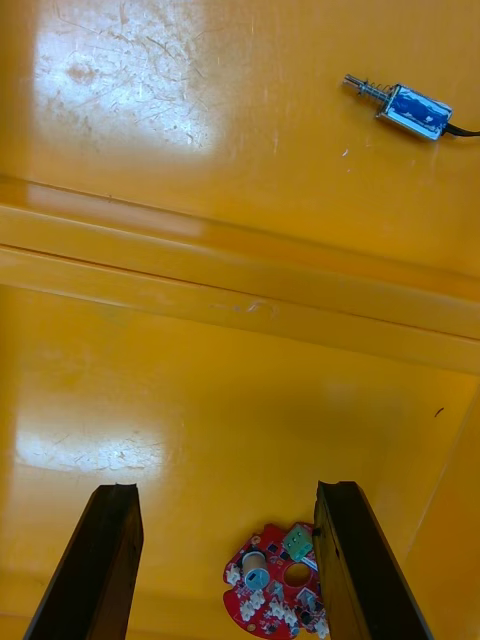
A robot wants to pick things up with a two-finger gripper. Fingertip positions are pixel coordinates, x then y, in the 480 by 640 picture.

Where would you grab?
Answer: [[376, 145], [413, 68]]

